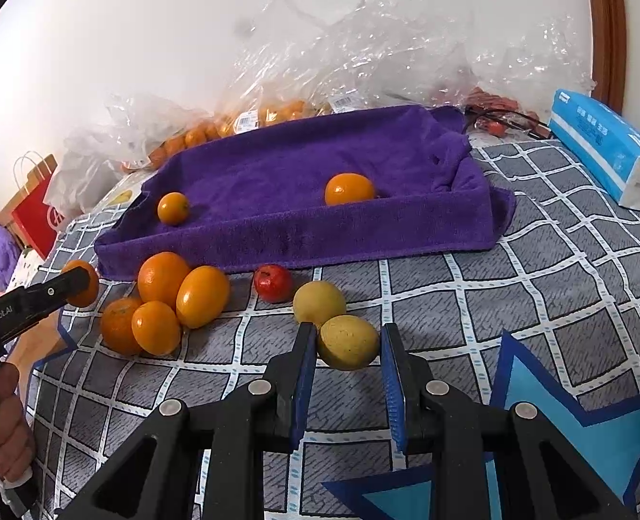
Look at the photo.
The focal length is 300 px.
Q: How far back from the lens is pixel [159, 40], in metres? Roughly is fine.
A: 0.41
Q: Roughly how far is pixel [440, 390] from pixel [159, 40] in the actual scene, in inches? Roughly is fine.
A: 27
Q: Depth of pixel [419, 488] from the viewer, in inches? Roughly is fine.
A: 3
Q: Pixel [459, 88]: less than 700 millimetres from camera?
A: yes
